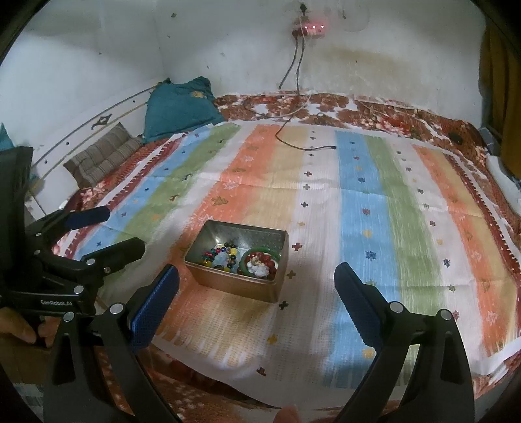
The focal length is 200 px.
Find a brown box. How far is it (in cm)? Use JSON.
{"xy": [214, 232], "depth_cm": 34.6}
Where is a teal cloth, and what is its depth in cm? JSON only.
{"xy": [178, 107], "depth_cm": 84.8}
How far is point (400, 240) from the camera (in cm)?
32.2
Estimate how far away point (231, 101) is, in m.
0.987
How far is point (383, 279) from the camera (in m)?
0.271
